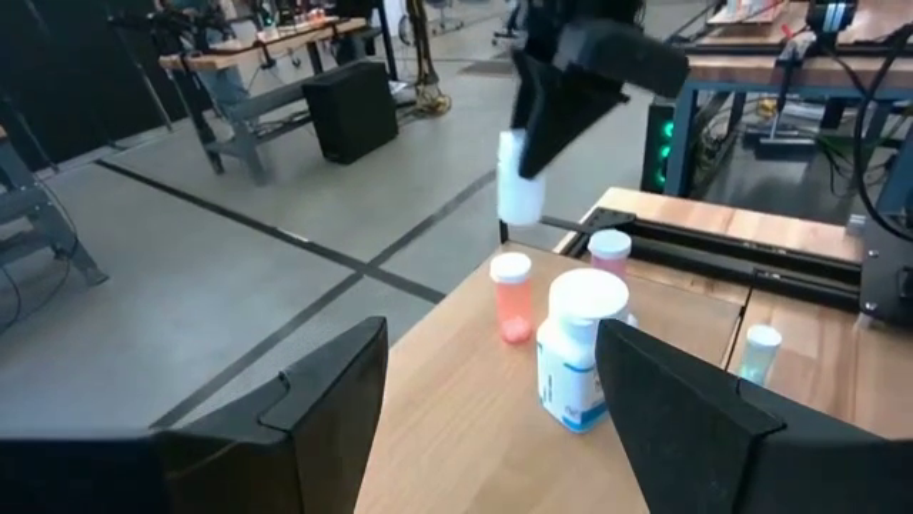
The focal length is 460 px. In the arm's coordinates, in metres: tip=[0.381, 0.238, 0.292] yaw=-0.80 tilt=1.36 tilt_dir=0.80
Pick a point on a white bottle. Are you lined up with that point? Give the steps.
White bottle: pixel (588, 293)
Where the gripper would land if lowered straight down: below the picture
Error right in the picture ≈ 0.046 m
Error up in the picture ≈ 0.107 m
Picture right, in the arm's axes = (cos(yaw), sin(yaw)) = (cos(-0.80), sin(-0.80)) = (0.697, -0.717)
Picture up, in the arm's axes = (-sin(yaw), cos(yaw)) = (0.717, 0.697)
Move = error right · picture right + error up · picture up = 0.046 · (0.697, -0.717) + 0.107 · (0.717, 0.697) = (0.109, 0.042) m
Goal = tip + move = (0.381, 0.238) + (0.109, 0.042) = (0.490, 0.280) m
Distance to move = √(0.109² + 0.042²) = 0.117 m
Lined up (within 0.02 m)? 0.117 ≥ 0.02, so no
